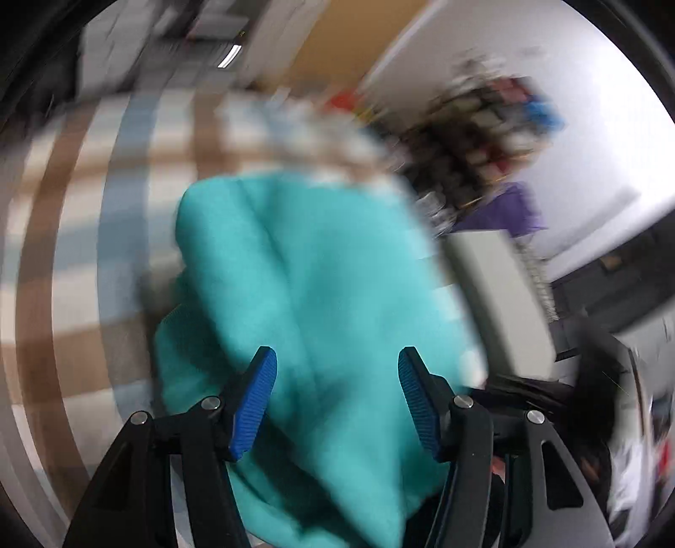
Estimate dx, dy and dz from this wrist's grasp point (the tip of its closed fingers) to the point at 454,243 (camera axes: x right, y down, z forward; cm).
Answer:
(22.8, -12.0, 33.0)

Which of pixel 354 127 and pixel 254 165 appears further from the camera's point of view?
pixel 354 127

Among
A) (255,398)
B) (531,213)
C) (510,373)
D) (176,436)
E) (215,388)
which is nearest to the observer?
(176,436)

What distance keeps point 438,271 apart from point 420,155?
131.8 cm

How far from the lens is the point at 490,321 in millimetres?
419

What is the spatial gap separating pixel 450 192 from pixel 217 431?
61.81 inches

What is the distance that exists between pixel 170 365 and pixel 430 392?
0.182 m

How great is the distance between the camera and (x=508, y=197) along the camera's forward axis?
109.7 centimetres

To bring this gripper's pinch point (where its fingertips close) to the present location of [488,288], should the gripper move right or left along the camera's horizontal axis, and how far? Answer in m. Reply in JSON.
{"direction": "right", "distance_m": 0.288}

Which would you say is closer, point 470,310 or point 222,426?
point 222,426

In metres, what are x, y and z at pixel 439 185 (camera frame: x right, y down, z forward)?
(0.614, -0.608, 1.368)

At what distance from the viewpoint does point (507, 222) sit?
1.113m

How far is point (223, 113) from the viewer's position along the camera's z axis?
1.028 ft

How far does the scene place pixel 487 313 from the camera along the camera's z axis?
42.3 cm

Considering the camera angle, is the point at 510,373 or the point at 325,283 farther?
the point at 510,373

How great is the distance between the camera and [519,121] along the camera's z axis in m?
0.906

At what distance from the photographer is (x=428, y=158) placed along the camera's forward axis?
4.564 feet

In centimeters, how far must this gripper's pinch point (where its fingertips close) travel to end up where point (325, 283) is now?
6.0

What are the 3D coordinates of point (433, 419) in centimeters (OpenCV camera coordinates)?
(3.0, 4.0, 6.8)

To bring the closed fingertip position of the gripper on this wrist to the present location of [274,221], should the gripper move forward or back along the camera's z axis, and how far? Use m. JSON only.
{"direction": "forward", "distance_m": 0.044}

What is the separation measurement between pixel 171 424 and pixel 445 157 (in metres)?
1.668

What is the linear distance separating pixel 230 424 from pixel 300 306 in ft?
0.363

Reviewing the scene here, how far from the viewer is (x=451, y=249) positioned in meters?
0.463

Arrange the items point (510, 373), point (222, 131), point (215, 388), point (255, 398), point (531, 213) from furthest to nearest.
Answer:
1. point (531, 213)
2. point (510, 373)
3. point (222, 131)
4. point (215, 388)
5. point (255, 398)

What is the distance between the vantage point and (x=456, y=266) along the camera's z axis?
457 mm

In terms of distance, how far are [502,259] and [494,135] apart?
102.3 centimetres

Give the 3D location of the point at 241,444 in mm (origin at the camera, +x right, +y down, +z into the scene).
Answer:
(-28, 47, 63)
